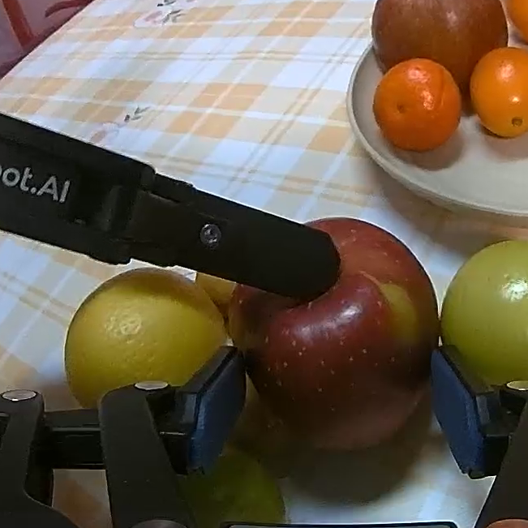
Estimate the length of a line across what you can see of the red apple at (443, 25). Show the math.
Actual span ≈ 6.4 cm
Edges: (374, 7), (506, 43)
Span in the image = sqrt((506 - 374)^2 + (43 - 7)^2) = 137 px
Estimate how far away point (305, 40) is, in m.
0.385
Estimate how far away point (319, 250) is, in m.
0.134
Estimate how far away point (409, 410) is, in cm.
14.3
